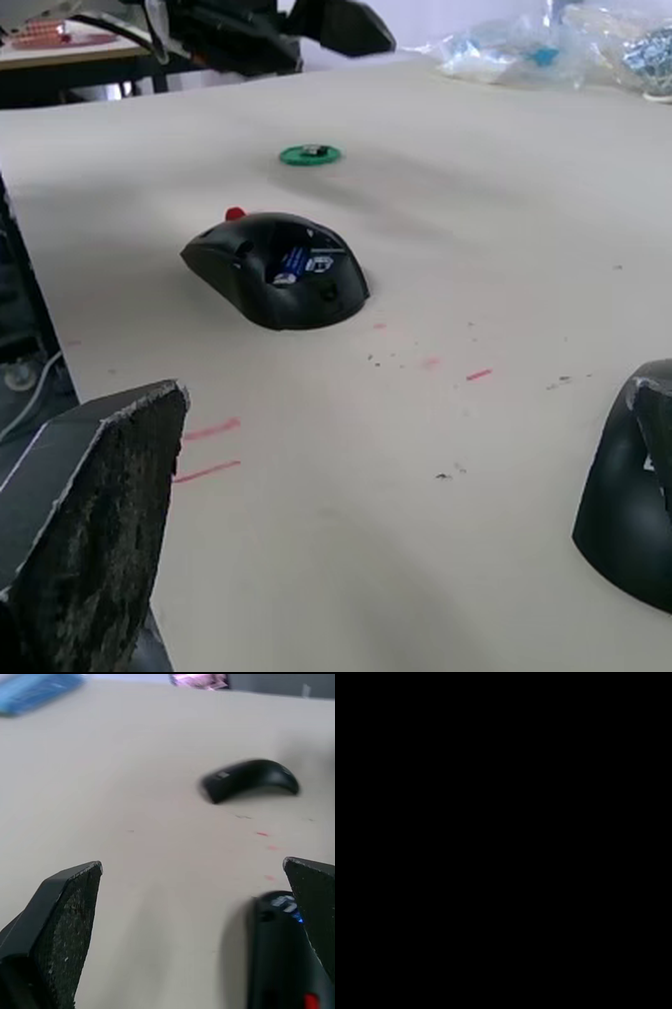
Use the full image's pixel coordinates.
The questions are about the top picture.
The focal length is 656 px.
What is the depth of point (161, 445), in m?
0.09
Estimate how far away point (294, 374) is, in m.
0.26
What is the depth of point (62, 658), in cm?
6.1
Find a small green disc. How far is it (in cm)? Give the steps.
Pixel: (307, 154)
Endpoints: (279, 155), (341, 155)
Span in pixels = 341 - 279 = 62 px
Physical span: about 5.0 cm
Depth = focal length * physical span / span in pixels = 656 * 5.0 / 62 = 52.9 cm
